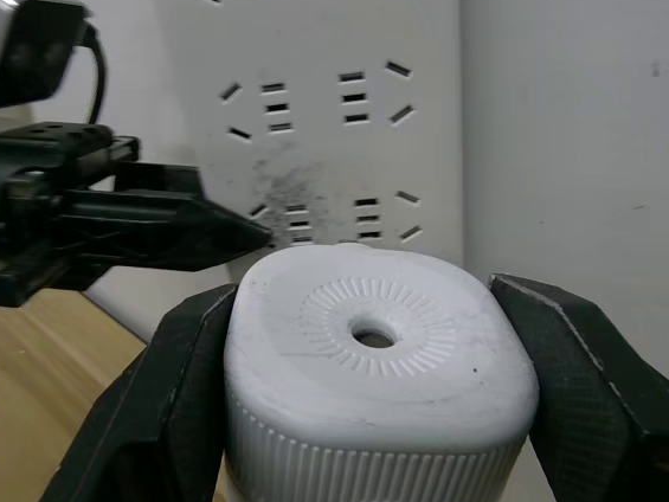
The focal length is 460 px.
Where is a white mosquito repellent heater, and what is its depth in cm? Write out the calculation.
Location: (375, 378)
Edges: (225, 387), (538, 387)
Apparent span = 538 - 225 = 313 px
Real span ~ 5.2 cm
Depth = focal length * real span / apparent span = 460 * 5.2 / 313 = 7.6 cm
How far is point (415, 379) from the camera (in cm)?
7.5
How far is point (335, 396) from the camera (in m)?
0.070
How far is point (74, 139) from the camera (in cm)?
16.6
